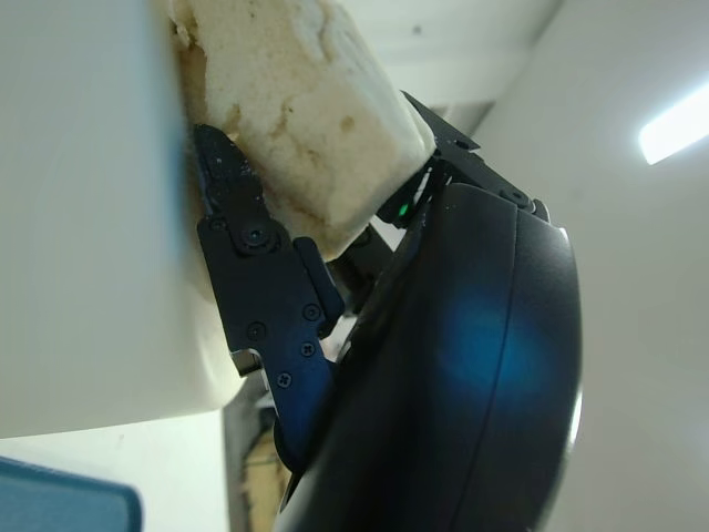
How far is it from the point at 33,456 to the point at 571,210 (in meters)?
3.240

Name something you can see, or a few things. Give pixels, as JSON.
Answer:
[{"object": "bread", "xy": [299, 106]}, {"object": "toaster wall", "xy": [76, 212]}]

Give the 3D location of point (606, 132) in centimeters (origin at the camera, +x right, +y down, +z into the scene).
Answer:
(184.9, -88.9, 229.5)

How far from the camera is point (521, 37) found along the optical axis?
2.650m

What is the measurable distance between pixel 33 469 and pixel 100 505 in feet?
0.272

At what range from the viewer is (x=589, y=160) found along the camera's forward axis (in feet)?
8.037

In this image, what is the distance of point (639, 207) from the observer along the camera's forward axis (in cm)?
214.0

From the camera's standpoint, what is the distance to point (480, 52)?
278.8cm

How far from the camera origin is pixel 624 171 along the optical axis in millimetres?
2206

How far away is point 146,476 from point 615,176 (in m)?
2.959

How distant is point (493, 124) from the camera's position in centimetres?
346.7

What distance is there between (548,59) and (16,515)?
3.603 meters

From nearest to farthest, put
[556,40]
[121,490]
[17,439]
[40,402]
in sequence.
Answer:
[40,402], [17,439], [121,490], [556,40]

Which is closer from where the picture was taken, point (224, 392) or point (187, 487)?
point (224, 392)

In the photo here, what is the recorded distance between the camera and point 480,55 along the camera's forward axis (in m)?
2.814

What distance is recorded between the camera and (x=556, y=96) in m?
2.665

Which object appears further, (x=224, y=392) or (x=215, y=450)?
(x=215, y=450)

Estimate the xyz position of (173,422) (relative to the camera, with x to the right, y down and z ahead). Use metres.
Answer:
(-0.200, 0.194, 0.393)
